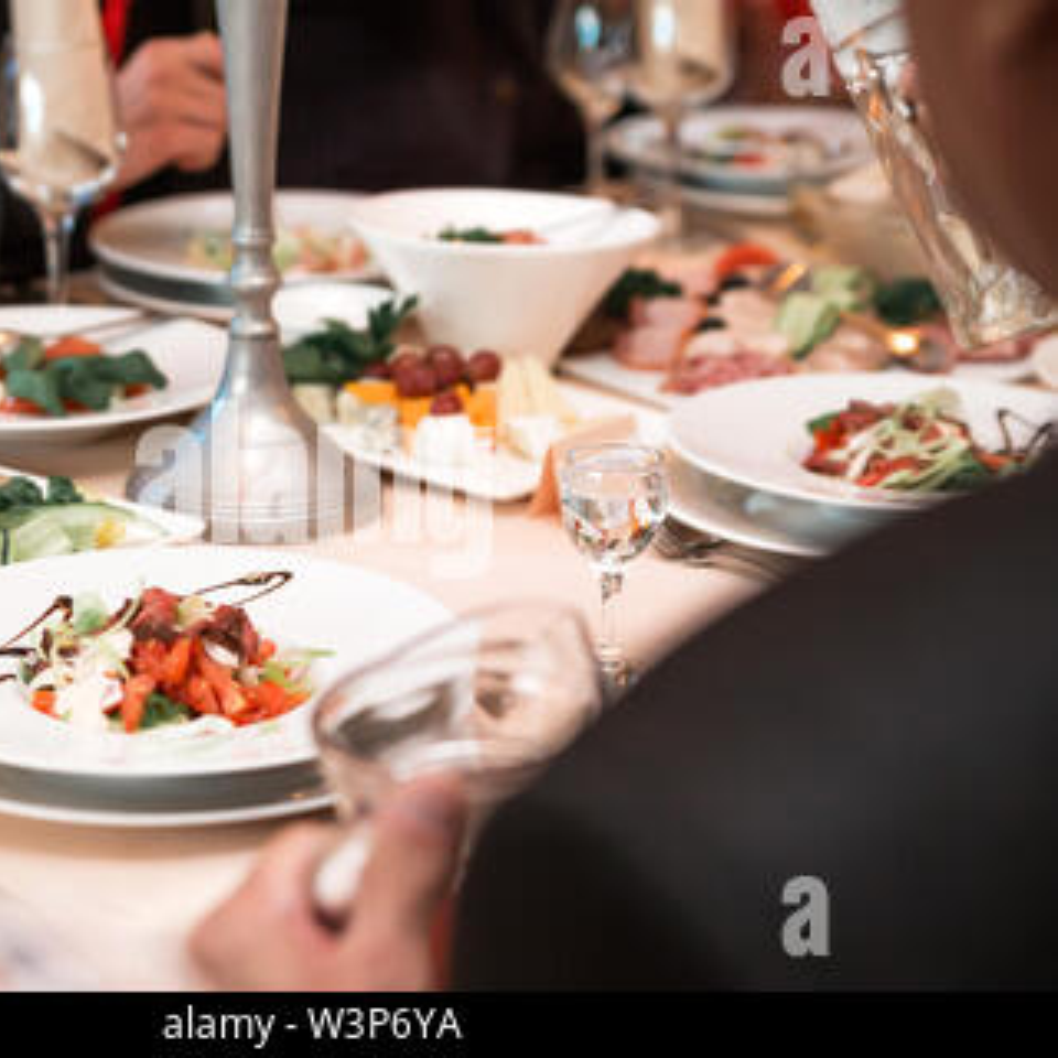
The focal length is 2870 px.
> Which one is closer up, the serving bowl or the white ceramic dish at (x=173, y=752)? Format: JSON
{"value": "white ceramic dish"}
